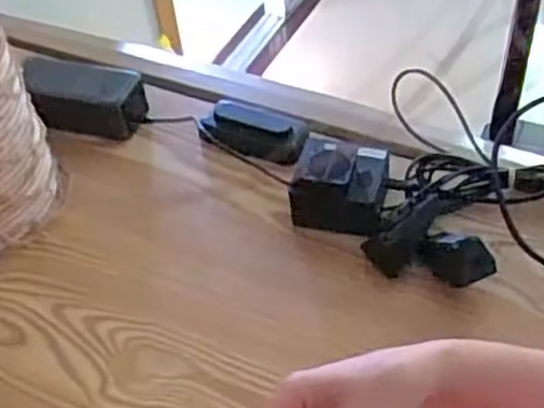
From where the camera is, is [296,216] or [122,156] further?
[122,156]

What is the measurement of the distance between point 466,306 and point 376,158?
15.8 centimetres

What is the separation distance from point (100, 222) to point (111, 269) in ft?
0.190

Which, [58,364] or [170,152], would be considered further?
[170,152]

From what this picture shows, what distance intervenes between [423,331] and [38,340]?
0.307 metres

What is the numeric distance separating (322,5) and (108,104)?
2108 mm

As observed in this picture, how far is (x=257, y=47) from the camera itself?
2.259 m

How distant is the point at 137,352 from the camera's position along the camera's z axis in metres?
0.625

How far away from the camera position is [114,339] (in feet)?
2.081

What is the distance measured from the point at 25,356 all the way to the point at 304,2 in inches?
81.88

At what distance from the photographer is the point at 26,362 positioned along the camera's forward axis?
24.76 inches

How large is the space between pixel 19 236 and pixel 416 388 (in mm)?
427

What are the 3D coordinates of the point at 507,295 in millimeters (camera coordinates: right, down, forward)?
(191, 74, 622)

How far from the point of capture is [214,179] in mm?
749

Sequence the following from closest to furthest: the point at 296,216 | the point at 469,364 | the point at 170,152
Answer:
the point at 469,364 < the point at 296,216 < the point at 170,152

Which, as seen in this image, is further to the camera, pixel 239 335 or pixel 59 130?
pixel 59 130

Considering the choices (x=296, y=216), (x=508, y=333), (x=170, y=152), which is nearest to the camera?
(x=508, y=333)

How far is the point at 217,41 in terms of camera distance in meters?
2.665

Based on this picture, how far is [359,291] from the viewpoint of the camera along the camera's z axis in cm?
63.7

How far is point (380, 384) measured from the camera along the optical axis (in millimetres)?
417

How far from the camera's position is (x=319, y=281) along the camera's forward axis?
0.650 metres

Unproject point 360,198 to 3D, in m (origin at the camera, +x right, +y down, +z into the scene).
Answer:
(0.075, -0.005, 0.661)

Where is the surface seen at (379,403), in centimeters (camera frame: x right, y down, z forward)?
(5.7, 10.6, 41.4)
